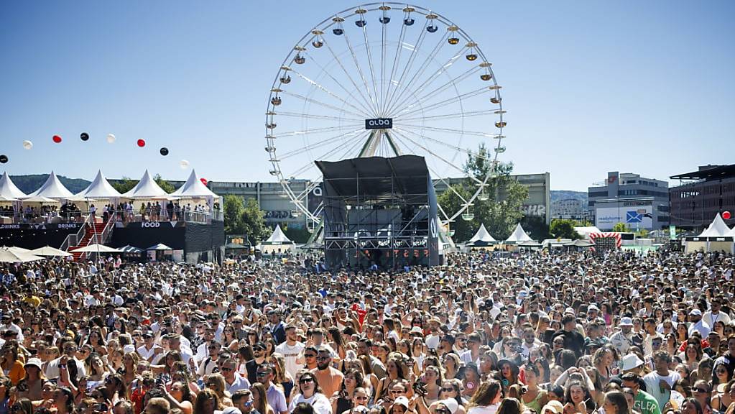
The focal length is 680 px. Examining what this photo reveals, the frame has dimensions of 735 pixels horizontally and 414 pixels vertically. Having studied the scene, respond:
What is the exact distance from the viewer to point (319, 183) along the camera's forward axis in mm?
34031

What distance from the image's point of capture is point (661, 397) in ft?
21.2

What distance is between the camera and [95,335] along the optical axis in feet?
27.3

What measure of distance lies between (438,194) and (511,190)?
28.8ft

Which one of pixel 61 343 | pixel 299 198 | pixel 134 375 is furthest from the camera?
pixel 299 198

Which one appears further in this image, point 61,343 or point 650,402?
point 61,343

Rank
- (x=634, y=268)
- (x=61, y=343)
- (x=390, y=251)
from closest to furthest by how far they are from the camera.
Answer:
(x=61, y=343) → (x=634, y=268) → (x=390, y=251)

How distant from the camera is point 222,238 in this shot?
45531 mm

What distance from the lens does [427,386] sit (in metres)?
6.16

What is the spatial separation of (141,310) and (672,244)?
51.1 meters

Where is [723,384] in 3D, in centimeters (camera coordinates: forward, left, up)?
(615, -325, -162)

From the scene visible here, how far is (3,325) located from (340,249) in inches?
775

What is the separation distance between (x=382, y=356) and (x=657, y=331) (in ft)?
15.1

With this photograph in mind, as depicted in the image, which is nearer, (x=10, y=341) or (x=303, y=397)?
(x=303, y=397)

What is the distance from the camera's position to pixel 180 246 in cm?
3581

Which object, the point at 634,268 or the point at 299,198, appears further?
the point at 299,198

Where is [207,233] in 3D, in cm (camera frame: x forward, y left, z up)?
(4091, 967, -159)

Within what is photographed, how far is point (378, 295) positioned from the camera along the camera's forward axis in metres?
14.4

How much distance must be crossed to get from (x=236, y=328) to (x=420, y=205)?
23101 millimetres

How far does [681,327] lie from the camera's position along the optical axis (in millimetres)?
9070

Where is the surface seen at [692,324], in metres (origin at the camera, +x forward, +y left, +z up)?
(10.20, -4.92, -1.77)

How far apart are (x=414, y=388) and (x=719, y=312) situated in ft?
22.3

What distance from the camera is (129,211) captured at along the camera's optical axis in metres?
36.6
